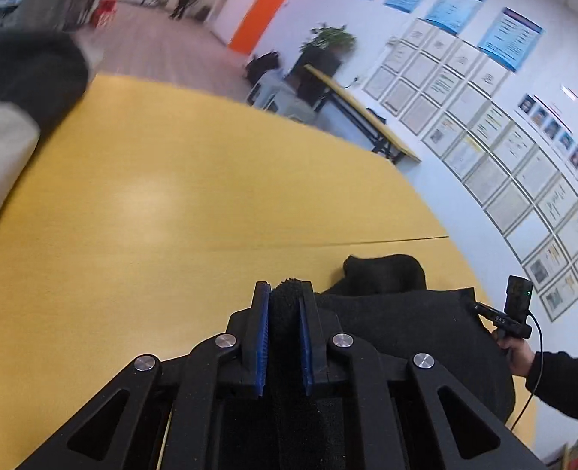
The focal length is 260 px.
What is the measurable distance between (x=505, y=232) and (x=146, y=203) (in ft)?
6.480

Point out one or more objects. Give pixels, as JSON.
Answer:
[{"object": "black fleece garment", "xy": [406, 325]}, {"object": "yellow table", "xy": [167, 212]}]

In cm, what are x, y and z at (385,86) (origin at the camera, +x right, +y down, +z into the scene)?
(90.1, -135.4, 202.8)

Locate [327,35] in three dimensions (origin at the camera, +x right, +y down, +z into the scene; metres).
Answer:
(0.424, -2.143, 2.232)

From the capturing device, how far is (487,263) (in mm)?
1443

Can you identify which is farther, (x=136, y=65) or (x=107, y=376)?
(x=136, y=65)

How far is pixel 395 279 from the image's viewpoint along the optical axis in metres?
0.286

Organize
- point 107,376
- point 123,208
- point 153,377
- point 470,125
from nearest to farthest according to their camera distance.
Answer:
point 153,377
point 107,376
point 123,208
point 470,125

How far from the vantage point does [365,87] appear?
2200 millimetres

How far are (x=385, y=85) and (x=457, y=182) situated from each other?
1.123 metres

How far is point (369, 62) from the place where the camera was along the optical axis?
6.971 feet

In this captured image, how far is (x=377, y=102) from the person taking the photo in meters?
2.113

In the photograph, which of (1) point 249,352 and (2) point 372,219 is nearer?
(1) point 249,352

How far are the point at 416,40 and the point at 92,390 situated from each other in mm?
2754

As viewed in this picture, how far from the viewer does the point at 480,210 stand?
4.905 feet

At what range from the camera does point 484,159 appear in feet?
4.766

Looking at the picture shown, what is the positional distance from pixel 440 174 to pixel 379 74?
1.152 meters

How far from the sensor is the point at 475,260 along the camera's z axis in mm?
1513
